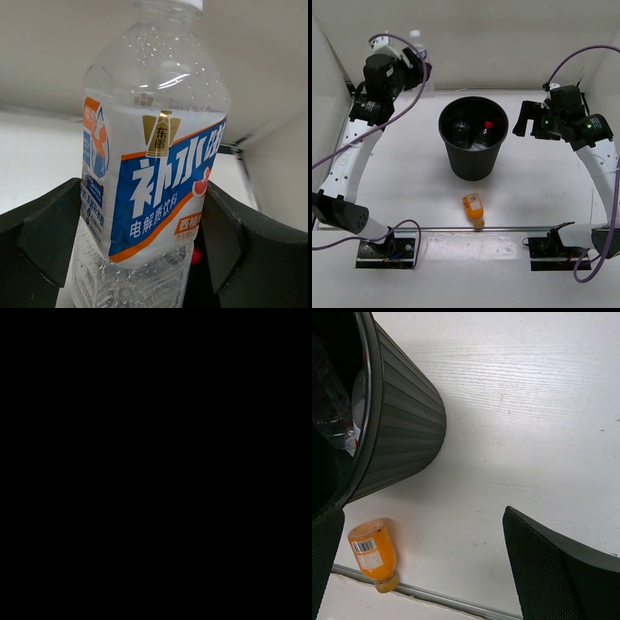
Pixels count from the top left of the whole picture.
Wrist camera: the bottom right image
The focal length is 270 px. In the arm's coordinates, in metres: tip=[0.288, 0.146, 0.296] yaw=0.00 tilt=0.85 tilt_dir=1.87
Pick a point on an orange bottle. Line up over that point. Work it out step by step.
Orange bottle: at (371, 552)
Going straight down, the gripper lands at: (489, 476)
Offset right in the image ~ -0.171 m
Offset up in the image ~ -0.121 m
Image right, in the arm's axes = (cos(yaw), sin(yaw)) = (cos(0.00), sin(0.00)) = (1.000, 0.000)
Image up, in the arm's axes = (-sin(yaw), cos(yaw)) = (0.000, 1.000)
Move = offset right * image right + offset up * image up = -0.171 * (1.000, 0.000) + (-0.121) * (0.000, 1.000) = (-0.171, -0.121) m
Target = tip + move = (0.288, 0.146) + (-0.171, -0.121) = (0.117, 0.025) m
Length of the move = sqrt((-0.171)**2 + (-0.121)**2) = 0.209 m
Lined up already (within 0.02 m)? 0.209 >= 0.02, so no
